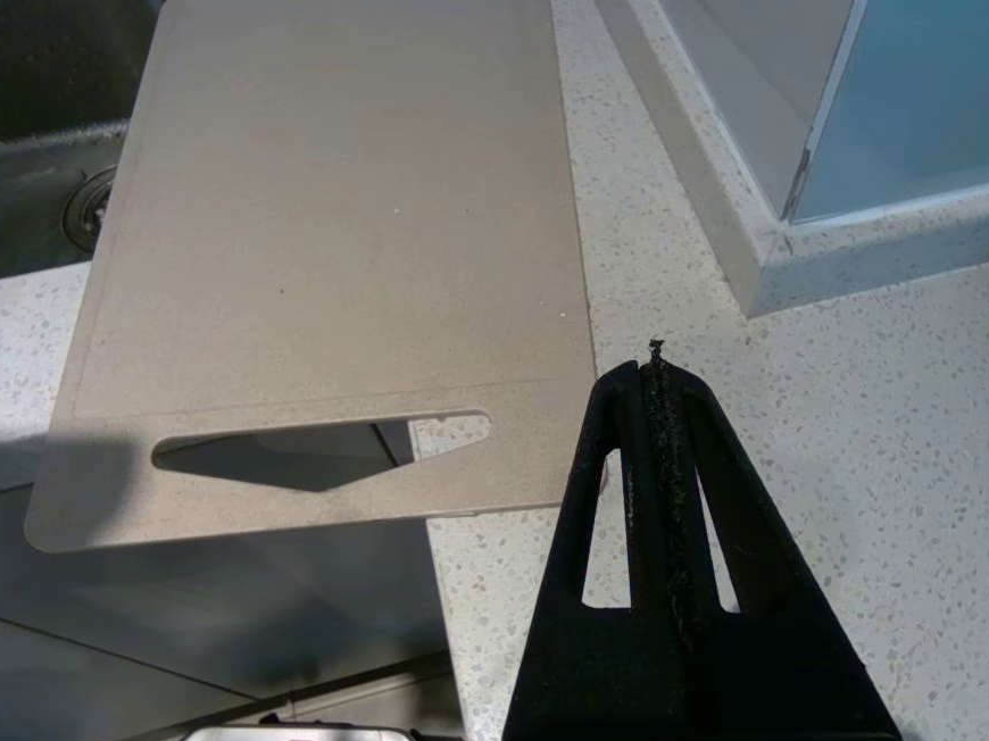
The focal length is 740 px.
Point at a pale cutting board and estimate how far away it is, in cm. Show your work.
Position in the image: (335, 282)
Edges: (90, 278), (577, 233)
Size in the image = sqrt((577 - 90)^2 + (278 - 233)^2) = 489 px
Actual size: about 24.6 cm
Depth = focal length * actual size / size in the image = 740 * 24.6 / 489 = 37.2 cm
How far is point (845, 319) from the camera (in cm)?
35.1
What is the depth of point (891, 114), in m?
0.282
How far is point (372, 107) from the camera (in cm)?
41.9
